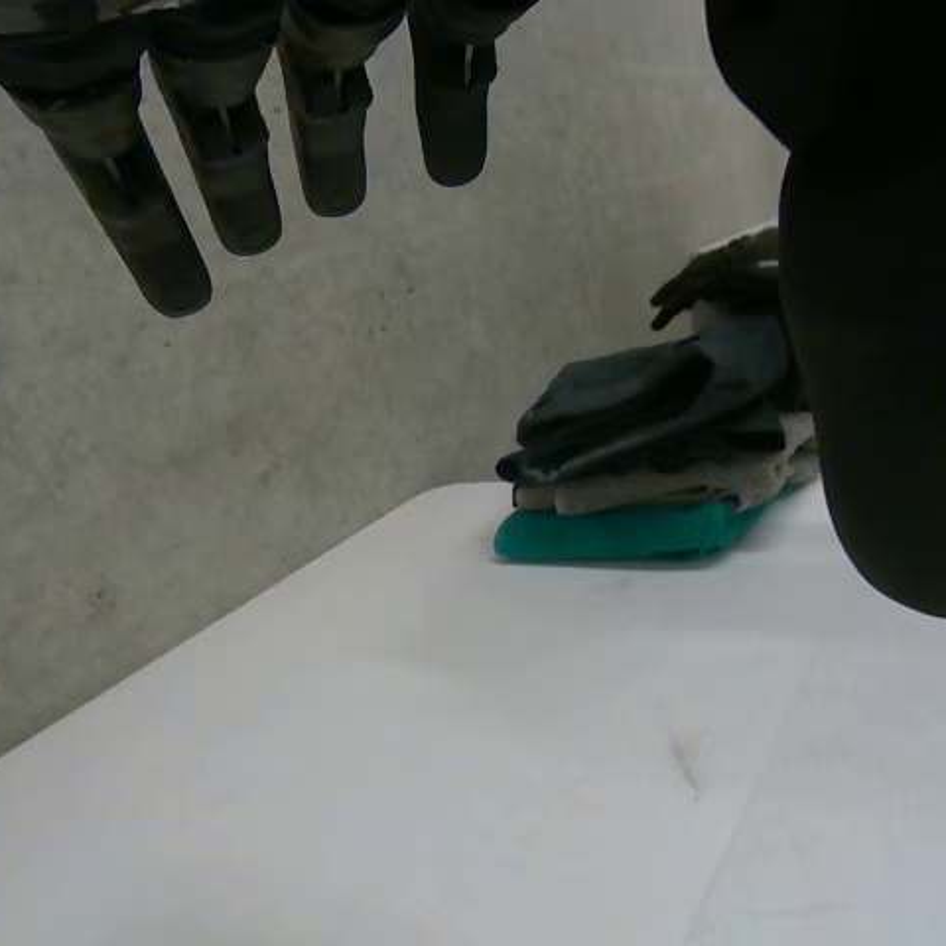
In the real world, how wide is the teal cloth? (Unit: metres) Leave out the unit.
0.045
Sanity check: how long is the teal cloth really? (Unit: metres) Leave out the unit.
0.210
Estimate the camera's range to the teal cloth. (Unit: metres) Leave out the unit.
0.597
